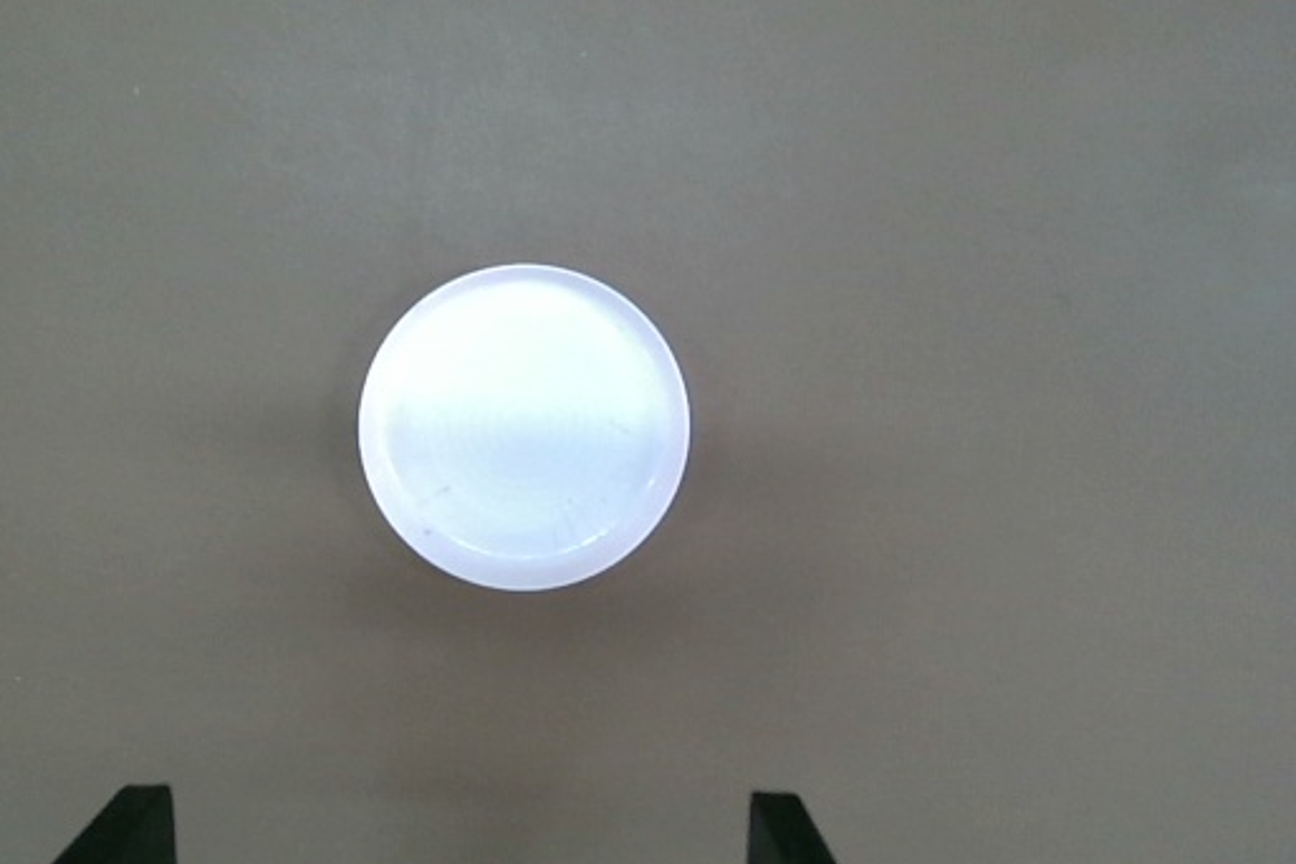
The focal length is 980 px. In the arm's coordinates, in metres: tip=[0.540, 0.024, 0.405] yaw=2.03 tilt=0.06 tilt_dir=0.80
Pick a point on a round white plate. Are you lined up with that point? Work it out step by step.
Round white plate: pixel (524, 415)
Where the gripper would land: (493, 441)
Gap right in the picture ≈ 0.018 m
Gap up in the picture ≈ 0.014 m
Picture right, in the arm's axes = (cos(yaw), sin(yaw)) = (cos(2.03), sin(2.03)) = (-0.443, 0.896)
Picture up, in the arm's axes = (-sin(yaw), cos(yaw)) = (-0.896, -0.443)
Move = gap right × picture right + gap up × picture up = 0.018 × (-0.443, 0.896) + 0.014 × (-0.896, -0.443) = (-0.021, 0.010) m
New position = tip + move = (0.540, 0.024) + (-0.021, 0.010) = (0.519, 0.034) m
Distance to move = √((-0.021)² + 0.010²) = 0.023 m
Lined up (within 0.02 m)? 0.023 ≥ 0.02, so no
